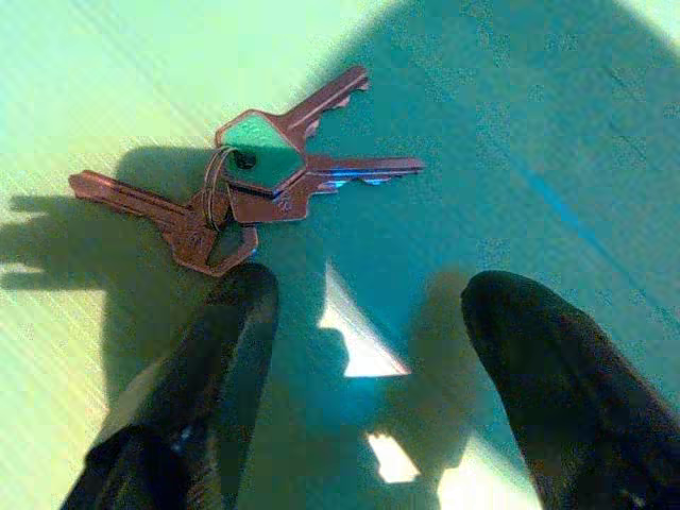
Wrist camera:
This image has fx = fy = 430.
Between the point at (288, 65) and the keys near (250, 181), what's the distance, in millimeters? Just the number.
39
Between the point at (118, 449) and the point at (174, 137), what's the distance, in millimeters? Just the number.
85
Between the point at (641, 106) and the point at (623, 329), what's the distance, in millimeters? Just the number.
72
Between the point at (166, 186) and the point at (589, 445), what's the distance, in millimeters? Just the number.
107
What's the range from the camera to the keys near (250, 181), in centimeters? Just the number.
11.3
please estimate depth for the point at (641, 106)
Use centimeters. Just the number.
13.5
